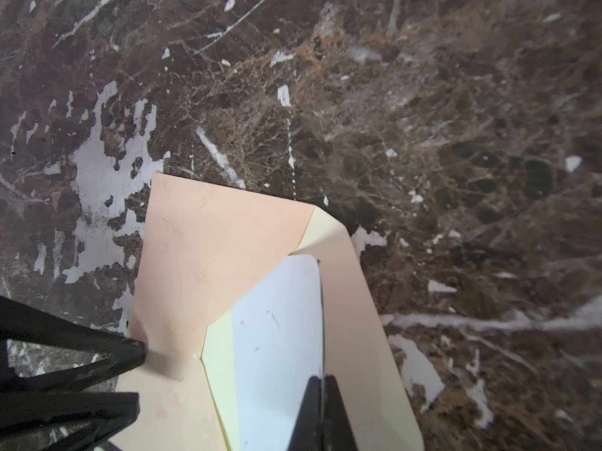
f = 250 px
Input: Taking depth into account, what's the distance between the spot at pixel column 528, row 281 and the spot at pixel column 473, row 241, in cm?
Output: 2.1 cm
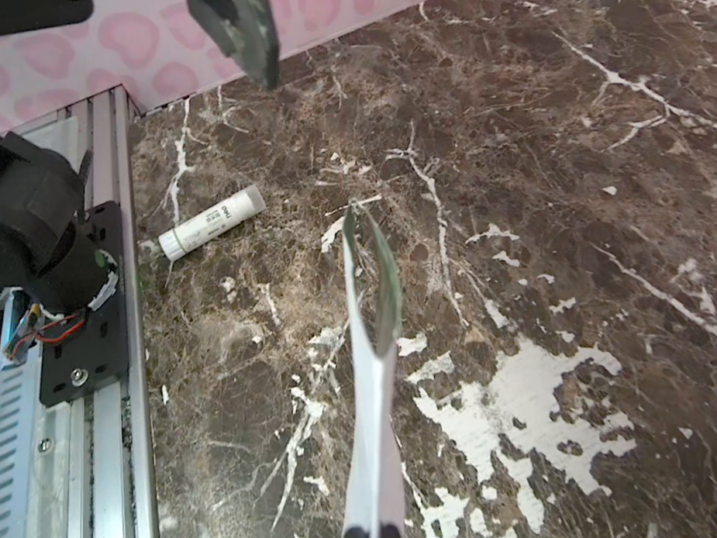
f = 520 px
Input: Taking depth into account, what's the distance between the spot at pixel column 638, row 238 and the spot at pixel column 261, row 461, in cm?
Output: 32.5 cm
